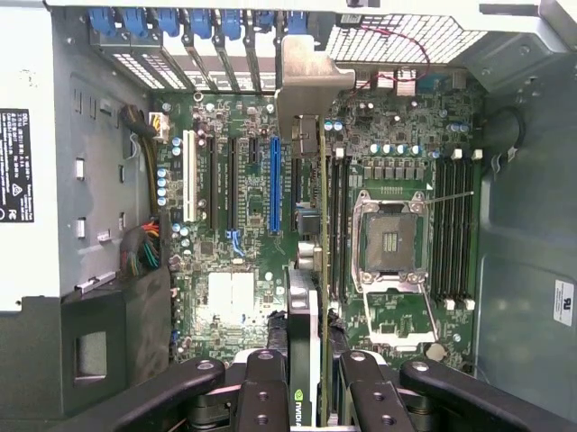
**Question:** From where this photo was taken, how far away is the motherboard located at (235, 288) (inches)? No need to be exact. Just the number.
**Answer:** 14

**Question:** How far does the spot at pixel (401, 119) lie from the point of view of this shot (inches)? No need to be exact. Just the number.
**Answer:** 14

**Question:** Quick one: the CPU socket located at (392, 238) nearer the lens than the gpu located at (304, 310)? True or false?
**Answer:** false

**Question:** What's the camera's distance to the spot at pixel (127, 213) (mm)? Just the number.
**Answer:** 299

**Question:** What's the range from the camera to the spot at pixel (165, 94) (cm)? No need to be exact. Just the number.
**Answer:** 34

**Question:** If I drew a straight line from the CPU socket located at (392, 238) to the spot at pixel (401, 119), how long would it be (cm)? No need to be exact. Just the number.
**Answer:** 12

